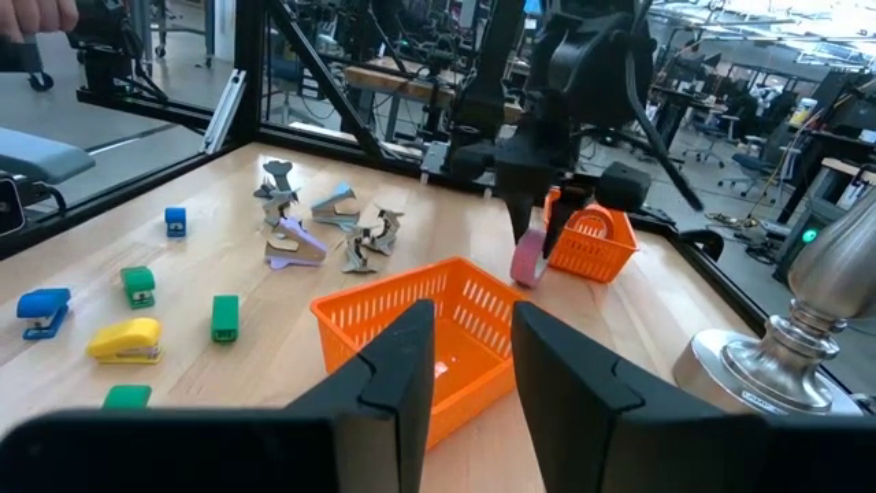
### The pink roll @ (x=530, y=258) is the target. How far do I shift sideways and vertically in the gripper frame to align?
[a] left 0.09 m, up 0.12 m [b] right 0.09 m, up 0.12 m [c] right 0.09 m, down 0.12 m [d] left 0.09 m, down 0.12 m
[c] right 0.09 m, down 0.12 m

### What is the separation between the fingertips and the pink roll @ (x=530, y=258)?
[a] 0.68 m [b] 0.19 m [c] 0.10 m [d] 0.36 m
[d] 0.36 m

